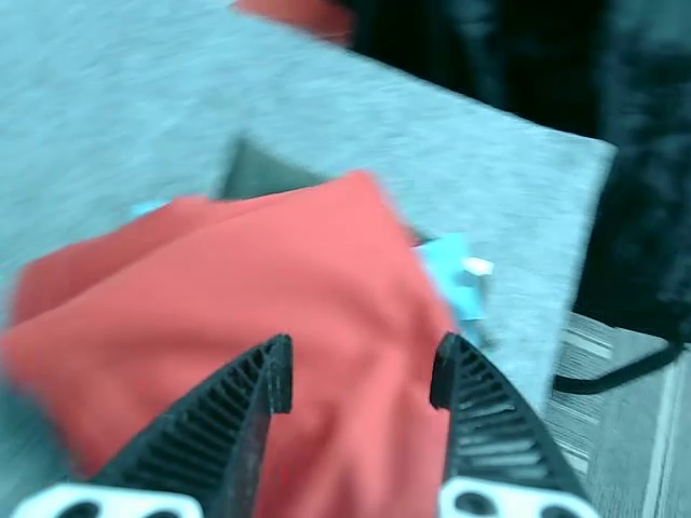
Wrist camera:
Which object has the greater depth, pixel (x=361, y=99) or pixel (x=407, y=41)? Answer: pixel (x=407, y=41)
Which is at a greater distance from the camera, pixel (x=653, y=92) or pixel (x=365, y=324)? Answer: pixel (x=653, y=92)
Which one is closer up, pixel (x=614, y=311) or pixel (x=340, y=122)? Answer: pixel (x=340, y=122)
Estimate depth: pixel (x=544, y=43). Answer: 46.6 cm
